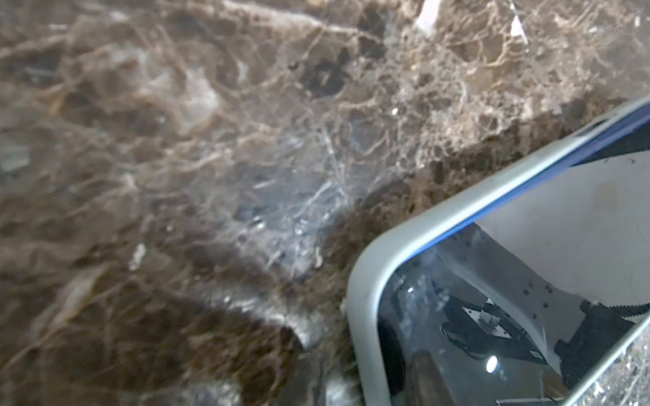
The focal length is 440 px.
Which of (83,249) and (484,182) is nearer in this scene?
(83,249)

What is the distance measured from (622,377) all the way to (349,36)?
0.564ft

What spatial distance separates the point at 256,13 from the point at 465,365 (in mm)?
93

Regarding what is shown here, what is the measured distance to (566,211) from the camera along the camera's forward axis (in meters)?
0.129

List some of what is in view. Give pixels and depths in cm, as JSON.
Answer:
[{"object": "whitish phone case", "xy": [369, 282], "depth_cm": 9.8}]

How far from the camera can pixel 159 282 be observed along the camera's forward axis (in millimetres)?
87

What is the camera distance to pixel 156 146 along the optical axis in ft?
0.270

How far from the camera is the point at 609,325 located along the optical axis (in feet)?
0.493

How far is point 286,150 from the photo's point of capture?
0.308 feet

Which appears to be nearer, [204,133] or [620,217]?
[204,133]

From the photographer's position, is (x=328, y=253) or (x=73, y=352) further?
(x=328, y=253)

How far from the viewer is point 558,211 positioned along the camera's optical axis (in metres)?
0.127

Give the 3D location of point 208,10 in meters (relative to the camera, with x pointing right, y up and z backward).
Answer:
(-0.022, 0.035, -0.082)

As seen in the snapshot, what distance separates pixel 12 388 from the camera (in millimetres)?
79

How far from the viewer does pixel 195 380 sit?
94 millimetres

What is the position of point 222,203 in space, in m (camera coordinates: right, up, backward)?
(-0.020, 0.001, -0.090)

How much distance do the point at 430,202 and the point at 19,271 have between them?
86 millimetres

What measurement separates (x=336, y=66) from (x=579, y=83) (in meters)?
0.096
